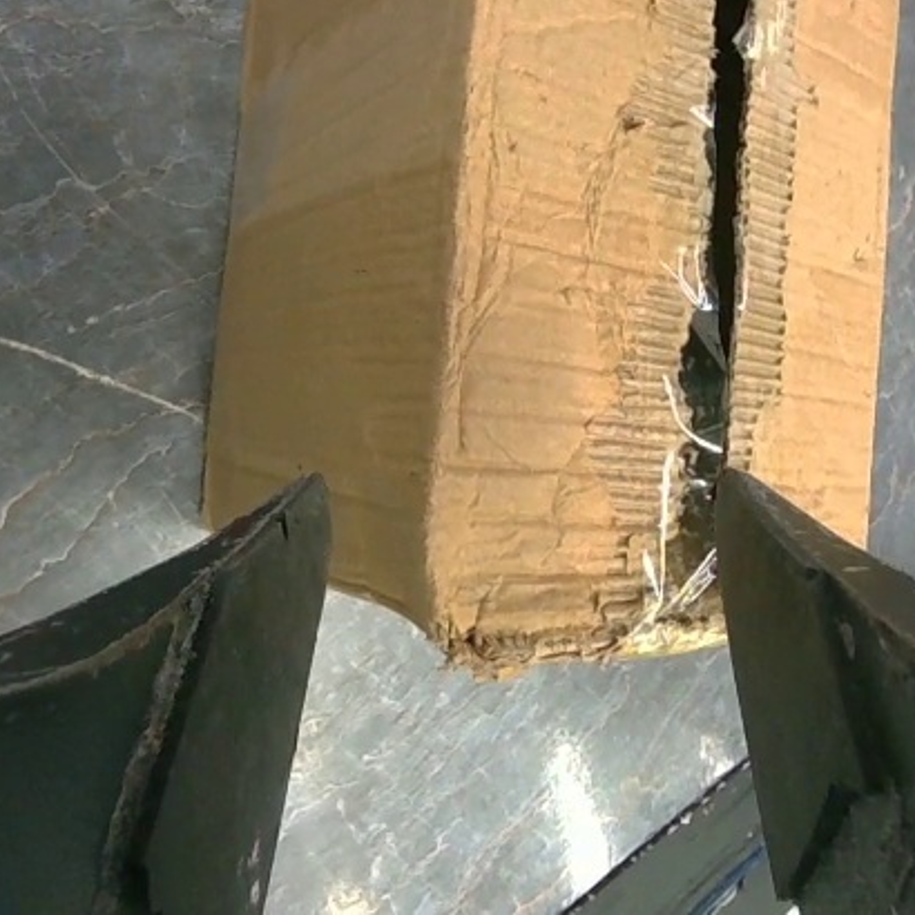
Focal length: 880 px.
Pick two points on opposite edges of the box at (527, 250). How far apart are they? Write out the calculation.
Actual size ≈ 21.5 cm
Edge pixels: (232, 235), (882, 269)
Size in pixels = √((882 − 232)² + (269 − 235)²) = 651 px
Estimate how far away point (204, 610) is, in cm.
9.1
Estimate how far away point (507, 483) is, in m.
0.189
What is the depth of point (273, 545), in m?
0.114
